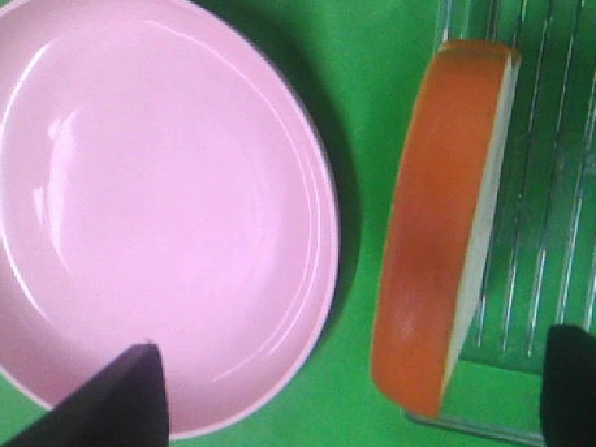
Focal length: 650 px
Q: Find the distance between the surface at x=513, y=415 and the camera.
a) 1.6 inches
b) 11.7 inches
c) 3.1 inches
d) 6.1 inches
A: b
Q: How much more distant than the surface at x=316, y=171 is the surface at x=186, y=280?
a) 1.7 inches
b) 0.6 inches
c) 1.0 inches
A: a
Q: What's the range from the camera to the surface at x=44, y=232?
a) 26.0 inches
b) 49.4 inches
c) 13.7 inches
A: c
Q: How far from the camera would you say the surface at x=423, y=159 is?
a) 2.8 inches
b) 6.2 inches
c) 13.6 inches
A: b
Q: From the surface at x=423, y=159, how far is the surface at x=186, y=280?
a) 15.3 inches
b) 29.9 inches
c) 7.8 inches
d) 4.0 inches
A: c
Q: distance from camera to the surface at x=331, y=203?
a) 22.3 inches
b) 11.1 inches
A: b
